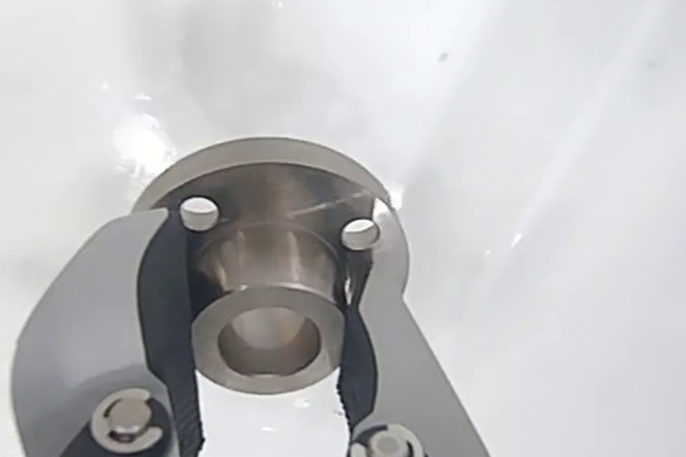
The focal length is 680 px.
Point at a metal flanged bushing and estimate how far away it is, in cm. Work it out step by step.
Pixel: (271, 251)
Endpoints: (240, 141), (327, 375)
Apparent size = sqrt((327 - 240)**2 + (375 - 141)**2) = 250 px
Real size ~ 5.1 cm
Depth = focal length * real size / apparent size = 680 * 5.1 / 250 = 13.9 cm
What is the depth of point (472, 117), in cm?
17.4
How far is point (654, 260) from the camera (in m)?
0.20
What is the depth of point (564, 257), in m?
0.20
